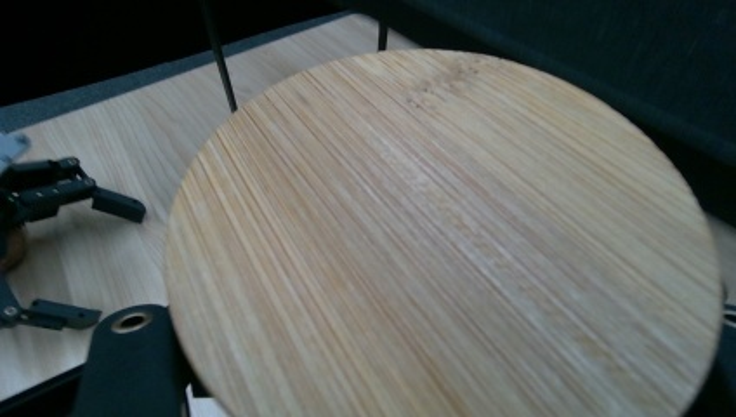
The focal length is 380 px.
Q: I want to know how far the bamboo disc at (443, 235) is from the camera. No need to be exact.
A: 0.07 meters
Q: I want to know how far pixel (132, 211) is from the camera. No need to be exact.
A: 0.37 meters
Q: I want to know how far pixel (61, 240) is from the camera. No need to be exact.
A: 0.36 meters
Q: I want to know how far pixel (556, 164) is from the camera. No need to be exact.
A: 0.08 meters
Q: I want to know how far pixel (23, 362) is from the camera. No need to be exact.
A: 0.30 meters
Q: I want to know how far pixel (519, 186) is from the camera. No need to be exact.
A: 0.08 meters
